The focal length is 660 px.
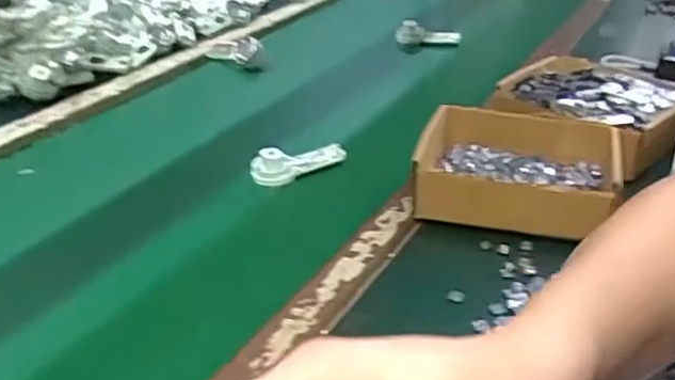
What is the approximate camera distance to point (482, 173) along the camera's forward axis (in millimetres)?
603

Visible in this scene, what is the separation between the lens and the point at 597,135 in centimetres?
60.6

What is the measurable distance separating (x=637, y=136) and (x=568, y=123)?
65 mm

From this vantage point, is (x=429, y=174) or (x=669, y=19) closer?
(x=429, y=174)

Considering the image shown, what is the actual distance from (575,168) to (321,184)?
0.25m

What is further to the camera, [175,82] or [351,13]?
[351,13]

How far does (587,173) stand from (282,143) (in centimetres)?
34.8

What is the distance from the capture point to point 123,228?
0.67 meters

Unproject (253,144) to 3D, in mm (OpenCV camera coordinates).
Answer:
(-91, -50, 766)

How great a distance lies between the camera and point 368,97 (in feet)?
2.89

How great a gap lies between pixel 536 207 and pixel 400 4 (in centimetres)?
69.9

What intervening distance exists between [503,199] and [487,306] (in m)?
0.10

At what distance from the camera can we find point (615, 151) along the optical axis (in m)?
0.61

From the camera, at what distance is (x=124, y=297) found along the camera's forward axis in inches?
20.49

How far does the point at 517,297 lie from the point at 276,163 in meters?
0.28

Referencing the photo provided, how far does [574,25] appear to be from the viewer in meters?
1.02

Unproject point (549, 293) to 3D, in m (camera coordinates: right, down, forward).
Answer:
(0.089, 0.043, 0.267)

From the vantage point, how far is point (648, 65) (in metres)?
0.81

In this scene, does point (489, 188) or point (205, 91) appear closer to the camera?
point (489, 188)

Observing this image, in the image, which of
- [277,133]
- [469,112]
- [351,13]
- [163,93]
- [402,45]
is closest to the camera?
[469,112]

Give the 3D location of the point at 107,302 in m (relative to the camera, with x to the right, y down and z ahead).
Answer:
(-0.169, 0.085, 0.510)

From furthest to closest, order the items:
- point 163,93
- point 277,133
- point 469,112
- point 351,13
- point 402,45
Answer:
point 351,13 > point 402,45 > point 163,93 > point 277,133 > point 469,112

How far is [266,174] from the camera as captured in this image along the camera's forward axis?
2.080ft
